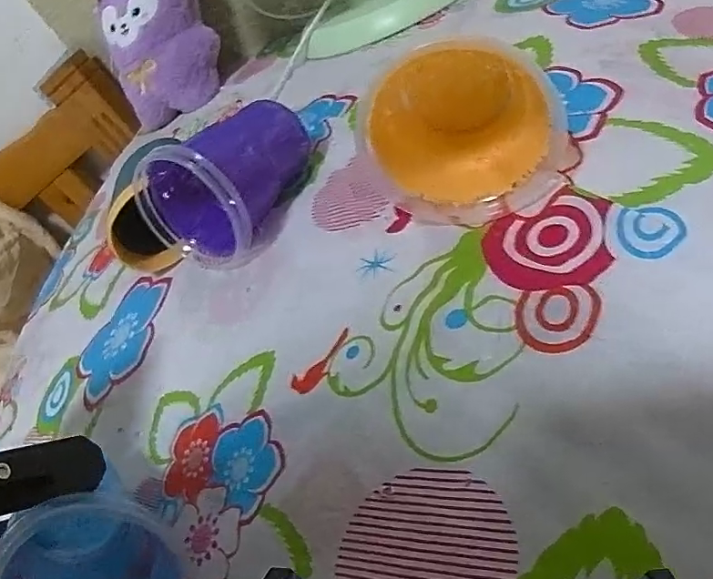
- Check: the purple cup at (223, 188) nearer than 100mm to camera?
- no
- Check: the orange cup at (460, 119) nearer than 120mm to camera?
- no
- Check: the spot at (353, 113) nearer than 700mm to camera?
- yes
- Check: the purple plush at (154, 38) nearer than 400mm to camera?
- no
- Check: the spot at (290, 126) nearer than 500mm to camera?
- yes
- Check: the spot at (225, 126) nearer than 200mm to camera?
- no
